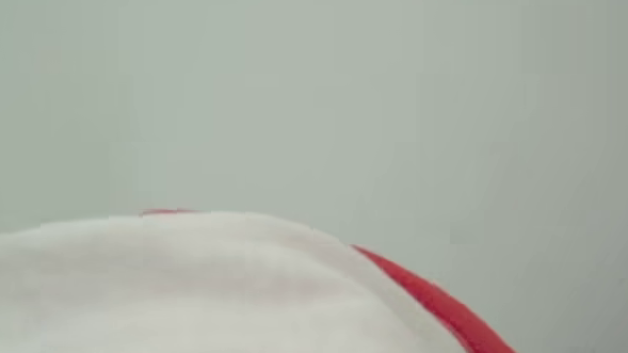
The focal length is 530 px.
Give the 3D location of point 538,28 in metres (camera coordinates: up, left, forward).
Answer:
(0.145, -0.225, 0.597)

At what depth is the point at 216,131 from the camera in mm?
624

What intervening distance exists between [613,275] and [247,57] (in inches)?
19.16

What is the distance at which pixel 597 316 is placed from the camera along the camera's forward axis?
2.080 ft

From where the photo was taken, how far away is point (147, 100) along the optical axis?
623 millimetres

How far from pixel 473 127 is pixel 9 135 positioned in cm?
55.7

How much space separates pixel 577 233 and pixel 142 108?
52.1 centimetres

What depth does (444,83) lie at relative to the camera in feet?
1.996

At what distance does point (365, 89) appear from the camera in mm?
613

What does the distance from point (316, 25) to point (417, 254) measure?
281 mm

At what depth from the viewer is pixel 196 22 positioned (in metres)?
0.611

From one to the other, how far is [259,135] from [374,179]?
0.467 feet

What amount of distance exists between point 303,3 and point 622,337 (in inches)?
21.09

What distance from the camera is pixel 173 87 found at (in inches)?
24.43

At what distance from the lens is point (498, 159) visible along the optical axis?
2.018 ft

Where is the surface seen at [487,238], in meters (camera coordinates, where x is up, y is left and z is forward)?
(-0.073, -0.199, 0.627)

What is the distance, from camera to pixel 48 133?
0.632 meters

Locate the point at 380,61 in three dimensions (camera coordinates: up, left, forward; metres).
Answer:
(0.119, -0.067, 0.609)
